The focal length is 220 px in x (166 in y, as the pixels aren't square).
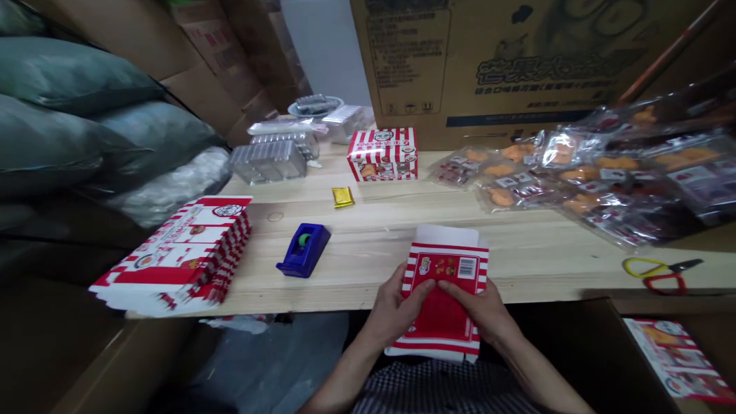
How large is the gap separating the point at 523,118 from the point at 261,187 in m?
0.91

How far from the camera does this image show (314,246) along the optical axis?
52.2cm

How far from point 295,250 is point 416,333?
1.059 feet

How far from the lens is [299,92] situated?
1675 millimetres

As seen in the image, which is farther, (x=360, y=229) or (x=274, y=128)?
(x=274, y=128)

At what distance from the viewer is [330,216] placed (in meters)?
0.64

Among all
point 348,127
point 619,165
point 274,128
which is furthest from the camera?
point 348,127

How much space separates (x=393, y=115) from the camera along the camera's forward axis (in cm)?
67.7

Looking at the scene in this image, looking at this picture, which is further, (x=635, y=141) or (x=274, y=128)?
(x=274, y=128)

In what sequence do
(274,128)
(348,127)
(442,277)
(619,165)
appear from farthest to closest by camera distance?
(348,127) → (274,128) → (619,165) → (442,277)

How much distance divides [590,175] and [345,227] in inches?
26.70

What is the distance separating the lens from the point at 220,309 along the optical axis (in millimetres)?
489

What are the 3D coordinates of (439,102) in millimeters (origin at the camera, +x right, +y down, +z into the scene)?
(210, -407, 615)

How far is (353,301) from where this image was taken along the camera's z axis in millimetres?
449

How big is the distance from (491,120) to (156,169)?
1.14m

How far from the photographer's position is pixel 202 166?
96.6 cm

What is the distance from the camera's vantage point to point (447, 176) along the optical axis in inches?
26.14

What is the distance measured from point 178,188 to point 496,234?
3.642 ft

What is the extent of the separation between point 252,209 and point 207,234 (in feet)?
0.81

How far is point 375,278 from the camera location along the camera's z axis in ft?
1.56

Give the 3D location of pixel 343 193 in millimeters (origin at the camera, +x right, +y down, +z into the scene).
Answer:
(-73, -53, 676)

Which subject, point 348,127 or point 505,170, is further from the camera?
point 348,127

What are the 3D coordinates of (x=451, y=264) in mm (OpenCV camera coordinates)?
(130, 118, 324)
